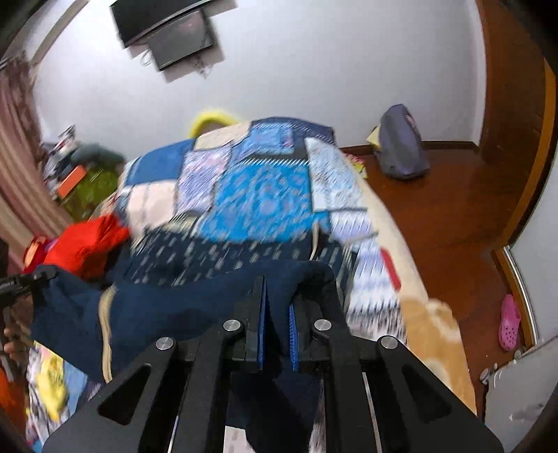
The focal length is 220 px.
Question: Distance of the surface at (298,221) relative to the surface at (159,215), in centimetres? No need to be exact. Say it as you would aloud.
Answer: Forty centimetres

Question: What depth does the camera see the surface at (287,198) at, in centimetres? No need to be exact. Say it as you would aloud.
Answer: Forty-six centimetres

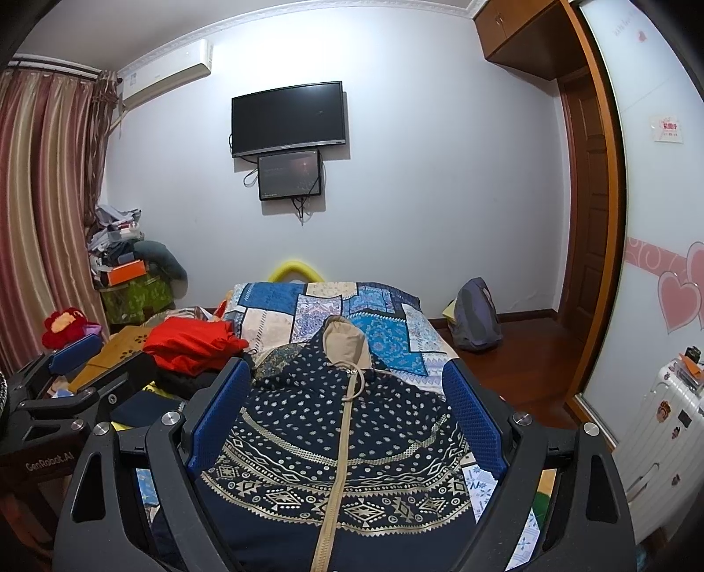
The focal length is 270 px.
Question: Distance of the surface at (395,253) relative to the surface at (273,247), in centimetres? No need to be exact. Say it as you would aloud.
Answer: Seventy-nine centimetres

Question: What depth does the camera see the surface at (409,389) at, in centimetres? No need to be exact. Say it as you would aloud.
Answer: Fifty-five centimetres

